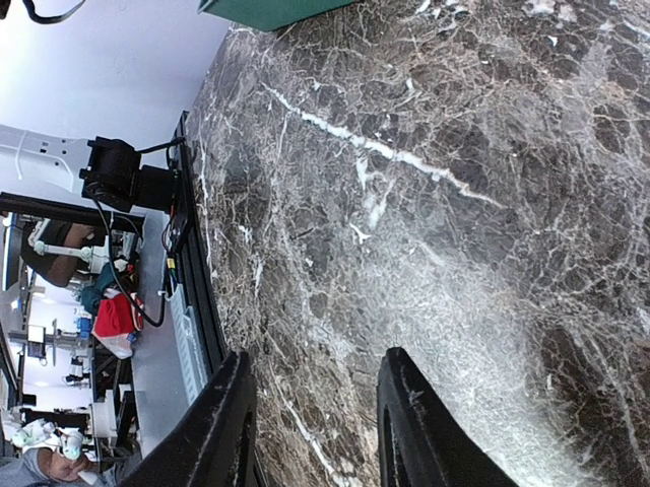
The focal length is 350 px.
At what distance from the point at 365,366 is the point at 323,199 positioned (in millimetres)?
105

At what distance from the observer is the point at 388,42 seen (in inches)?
7.35

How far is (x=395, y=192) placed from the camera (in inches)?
6.71

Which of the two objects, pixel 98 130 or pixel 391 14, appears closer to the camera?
pixel 391 14

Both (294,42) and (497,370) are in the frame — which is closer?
(497,370)

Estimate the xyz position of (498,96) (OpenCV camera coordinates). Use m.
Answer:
(0.080, -0.064, 0.128)

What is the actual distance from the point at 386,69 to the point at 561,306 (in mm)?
159

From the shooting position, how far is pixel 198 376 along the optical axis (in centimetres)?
33.7

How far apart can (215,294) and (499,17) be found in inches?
12.68

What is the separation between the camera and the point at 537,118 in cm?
11.3

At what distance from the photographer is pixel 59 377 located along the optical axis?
2.73 metres

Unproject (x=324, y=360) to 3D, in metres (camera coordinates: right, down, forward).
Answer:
(0.006, 0.067, 0.194)

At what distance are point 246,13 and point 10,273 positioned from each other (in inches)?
38.70

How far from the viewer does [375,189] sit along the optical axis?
0.18m

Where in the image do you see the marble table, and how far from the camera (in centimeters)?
[457, 203], 14.1 centimeters

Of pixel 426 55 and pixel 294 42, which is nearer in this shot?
pixel 426 55

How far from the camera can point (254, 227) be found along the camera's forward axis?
11.29 inches

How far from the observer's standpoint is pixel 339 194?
20.5cm
